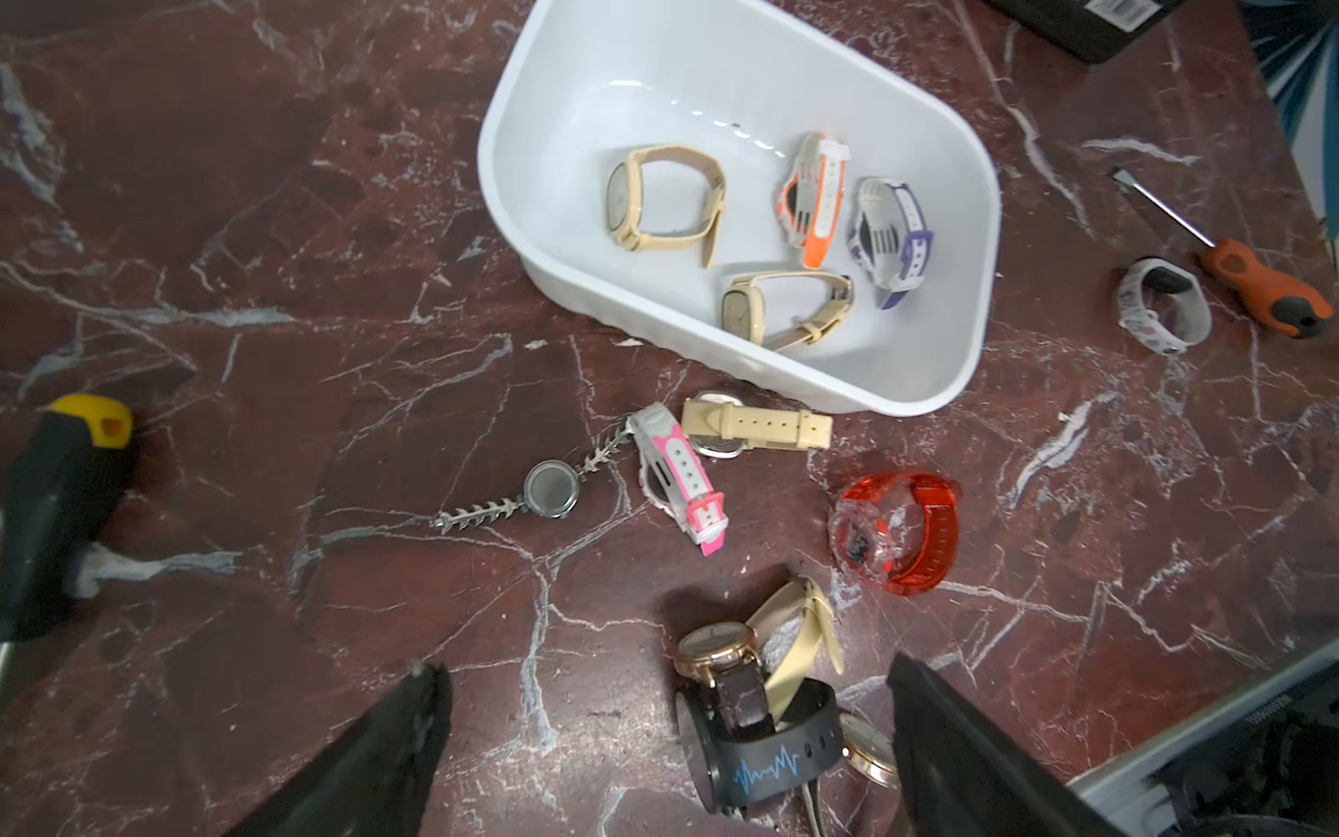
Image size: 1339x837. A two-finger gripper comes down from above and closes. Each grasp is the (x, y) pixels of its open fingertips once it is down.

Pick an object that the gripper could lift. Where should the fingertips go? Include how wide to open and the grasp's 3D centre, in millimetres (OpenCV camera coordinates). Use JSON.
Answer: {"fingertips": [[863, 464], [909, 602]], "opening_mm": 76, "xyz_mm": [124, 62, 267]}

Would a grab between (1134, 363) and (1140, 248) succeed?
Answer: Yes

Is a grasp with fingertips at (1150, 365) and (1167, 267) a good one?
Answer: Yes

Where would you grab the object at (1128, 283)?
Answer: [[1130, 250], [1174, 370]]

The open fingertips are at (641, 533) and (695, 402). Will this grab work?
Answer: No

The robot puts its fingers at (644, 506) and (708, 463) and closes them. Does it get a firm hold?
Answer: Yes

